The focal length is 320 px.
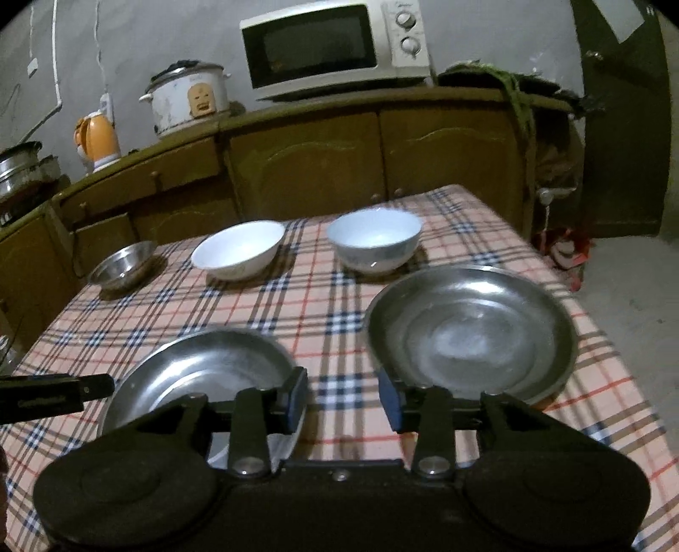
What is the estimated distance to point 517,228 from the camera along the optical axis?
29.29 inches

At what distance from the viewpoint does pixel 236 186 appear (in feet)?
2.414

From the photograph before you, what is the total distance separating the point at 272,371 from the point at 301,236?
0.322 m

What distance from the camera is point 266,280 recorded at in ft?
1.467

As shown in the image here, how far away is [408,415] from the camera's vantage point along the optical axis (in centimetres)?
8.7

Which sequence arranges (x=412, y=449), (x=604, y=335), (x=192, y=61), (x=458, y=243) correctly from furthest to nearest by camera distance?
1. (x=192, y=61)
2. (x=458, y=243)
3. (x=604, y=335)
4. (x=412, y=449)

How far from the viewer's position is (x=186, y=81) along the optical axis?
0.695 metres

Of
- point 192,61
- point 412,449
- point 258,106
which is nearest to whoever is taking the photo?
point 412,449

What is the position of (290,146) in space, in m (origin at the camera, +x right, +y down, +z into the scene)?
(-0.118, -0.353, 0.674)

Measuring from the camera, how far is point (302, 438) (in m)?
0.232

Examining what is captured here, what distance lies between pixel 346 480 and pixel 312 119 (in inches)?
28.84

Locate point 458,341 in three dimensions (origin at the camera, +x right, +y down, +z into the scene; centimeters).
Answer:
(11.5, 4.2, 29.3)

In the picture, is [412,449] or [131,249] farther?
[131,249]

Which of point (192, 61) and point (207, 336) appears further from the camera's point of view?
point (192, 61)

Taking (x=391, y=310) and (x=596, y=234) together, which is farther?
(x=596, y=234)

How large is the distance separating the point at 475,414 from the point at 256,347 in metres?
0.248

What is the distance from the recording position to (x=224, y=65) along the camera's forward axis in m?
0.920

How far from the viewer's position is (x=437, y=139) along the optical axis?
0.637 m

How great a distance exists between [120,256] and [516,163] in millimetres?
939

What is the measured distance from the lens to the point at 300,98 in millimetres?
708

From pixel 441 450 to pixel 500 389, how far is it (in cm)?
21.3

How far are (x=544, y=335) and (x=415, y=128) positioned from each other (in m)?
0.559

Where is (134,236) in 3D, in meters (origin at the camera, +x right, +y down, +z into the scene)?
(-0.639, -0.190, 0.818)
